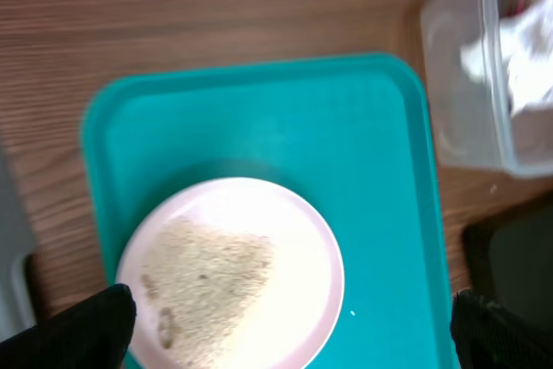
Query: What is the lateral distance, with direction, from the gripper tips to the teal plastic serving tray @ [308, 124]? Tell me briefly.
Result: It comes to 0.5 inches right.
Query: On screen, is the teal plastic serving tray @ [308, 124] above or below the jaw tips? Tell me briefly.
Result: In the photo, the teal plastic serving tray @ [308, 124] is above the jaw tips.
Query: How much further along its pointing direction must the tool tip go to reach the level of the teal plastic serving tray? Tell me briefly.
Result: 9.0 inches in the pointing direction.
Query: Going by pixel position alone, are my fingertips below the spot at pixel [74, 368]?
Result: No.
